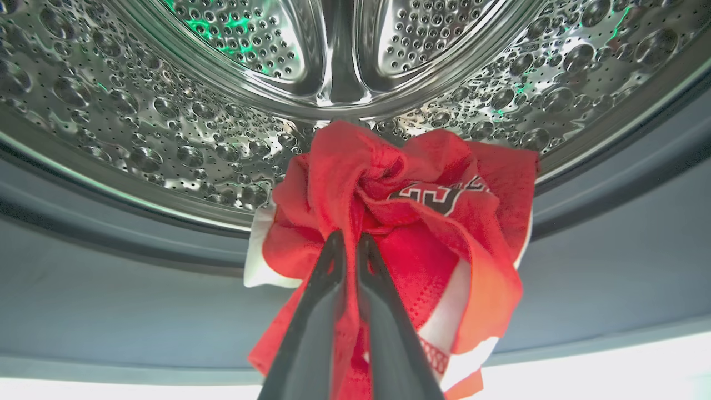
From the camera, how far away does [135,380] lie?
127 millimetres

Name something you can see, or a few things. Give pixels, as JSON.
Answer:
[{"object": "grey rubber ring", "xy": [139, 289]}, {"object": "clothes", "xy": [427, 222]}]
